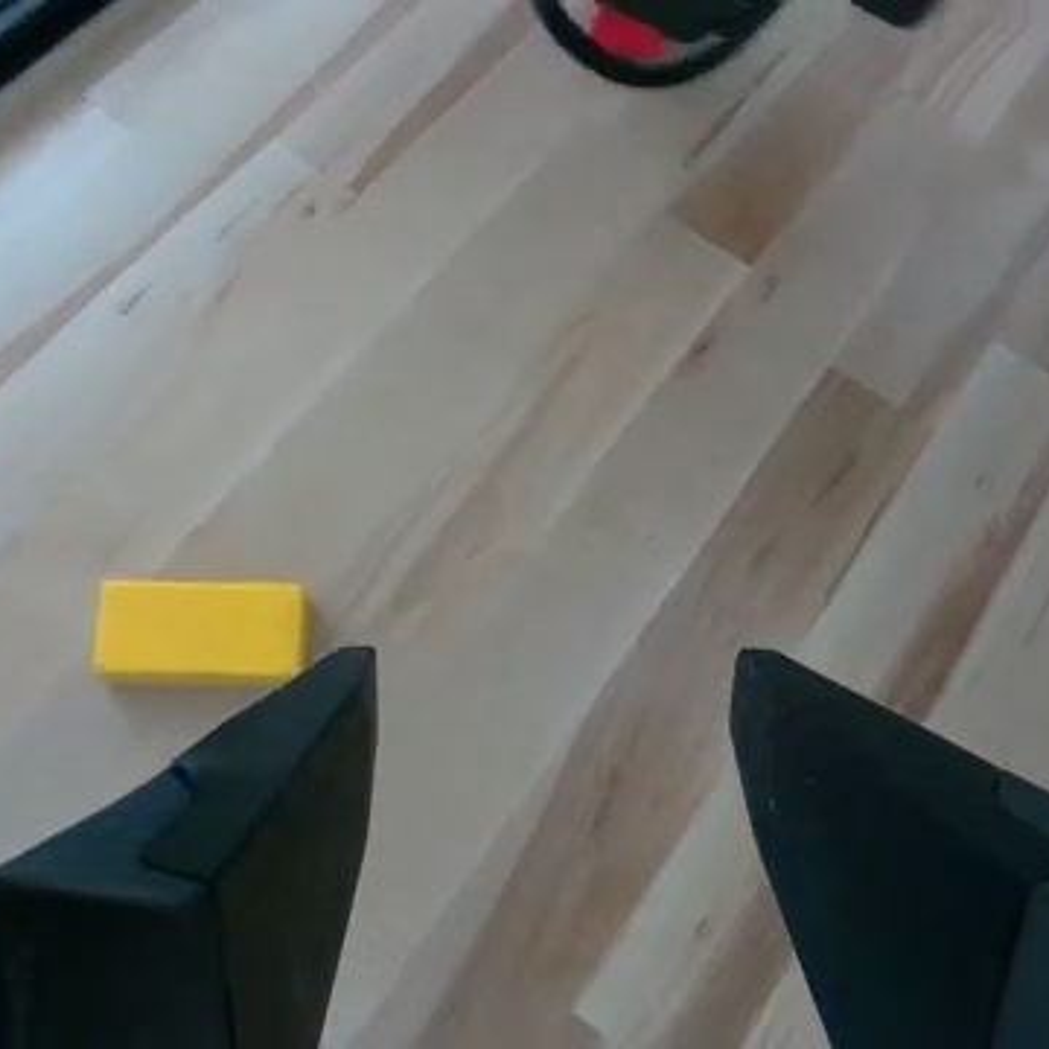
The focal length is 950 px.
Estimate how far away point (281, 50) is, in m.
0.380
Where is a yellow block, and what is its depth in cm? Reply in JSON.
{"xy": [199, 630], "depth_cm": 28.2}
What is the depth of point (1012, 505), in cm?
32.7
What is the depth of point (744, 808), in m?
0.288
